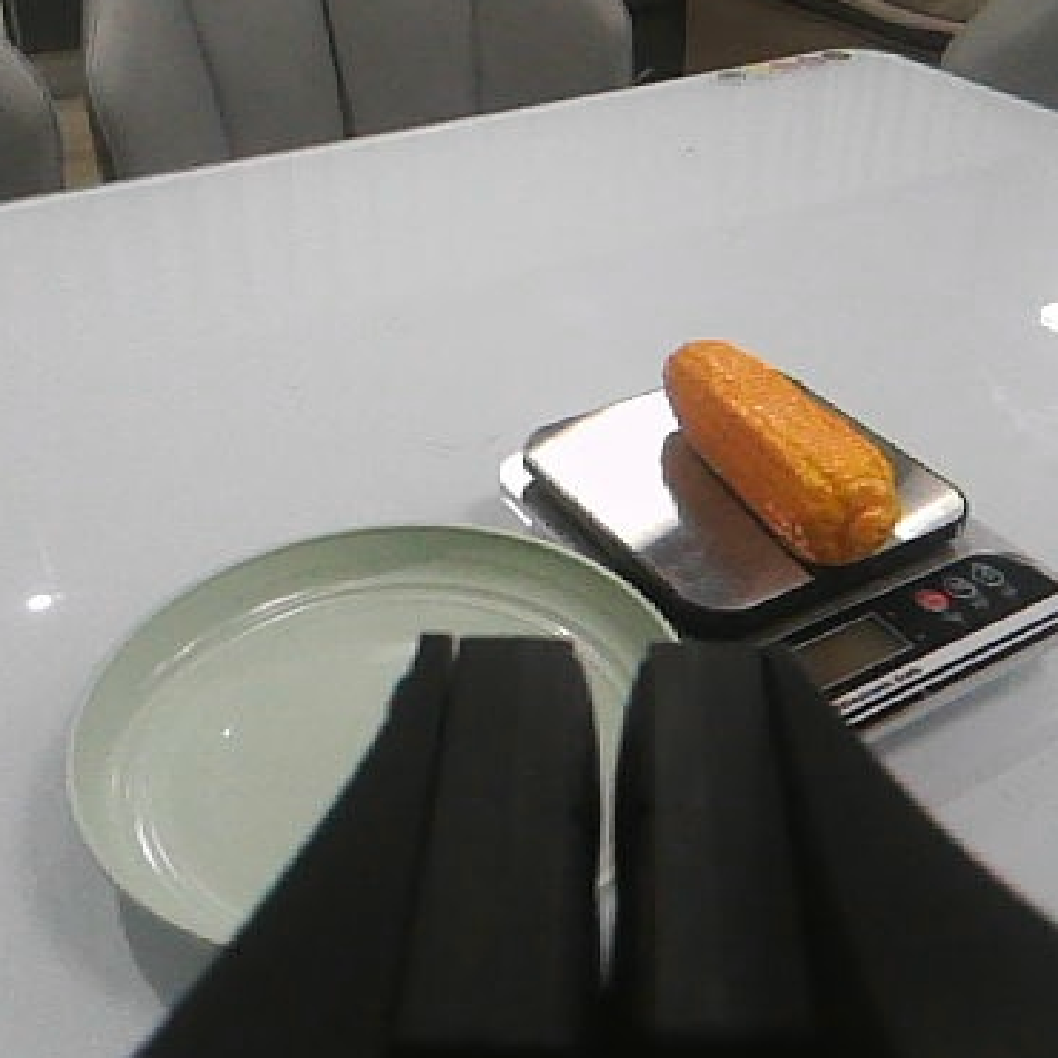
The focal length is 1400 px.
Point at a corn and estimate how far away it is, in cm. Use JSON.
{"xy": [790, 456], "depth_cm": 49.9}
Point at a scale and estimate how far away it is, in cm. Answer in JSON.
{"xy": [916, 621], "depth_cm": 50.2}
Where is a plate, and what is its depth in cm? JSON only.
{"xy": [230, 719], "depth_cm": 46.8}
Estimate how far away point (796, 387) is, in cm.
55.1
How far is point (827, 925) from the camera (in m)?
0.078
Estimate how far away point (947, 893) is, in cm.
7.8
